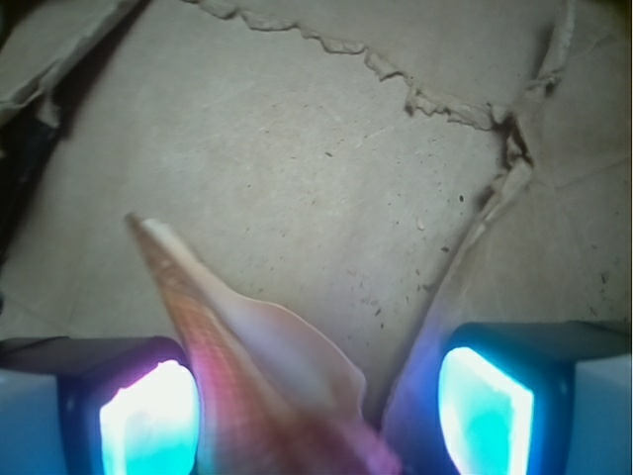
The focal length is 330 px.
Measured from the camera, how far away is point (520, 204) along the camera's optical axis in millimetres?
73

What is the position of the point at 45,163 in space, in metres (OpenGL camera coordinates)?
(-0.067, 0.021, -0.081)

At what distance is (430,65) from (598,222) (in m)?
0.056

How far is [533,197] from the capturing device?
2.88 inches

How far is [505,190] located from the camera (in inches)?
2.90

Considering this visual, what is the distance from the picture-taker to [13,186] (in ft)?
0.249

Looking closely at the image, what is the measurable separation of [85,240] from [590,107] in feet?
0.425

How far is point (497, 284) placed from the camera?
0.071 meters

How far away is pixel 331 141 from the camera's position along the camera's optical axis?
0.080 metres

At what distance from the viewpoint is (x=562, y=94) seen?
2.85 inches

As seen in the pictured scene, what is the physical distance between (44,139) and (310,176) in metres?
0.068

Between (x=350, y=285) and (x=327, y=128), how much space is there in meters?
0.039

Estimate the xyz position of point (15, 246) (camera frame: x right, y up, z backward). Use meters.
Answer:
(-0.074, -0.001, -0.079)

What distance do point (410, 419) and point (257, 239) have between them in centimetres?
5.3

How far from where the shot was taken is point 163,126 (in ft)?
0.270

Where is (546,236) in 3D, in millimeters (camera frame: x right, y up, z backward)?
(57, 2, -72)

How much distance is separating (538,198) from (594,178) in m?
0.017

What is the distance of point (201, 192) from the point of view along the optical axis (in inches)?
3.17
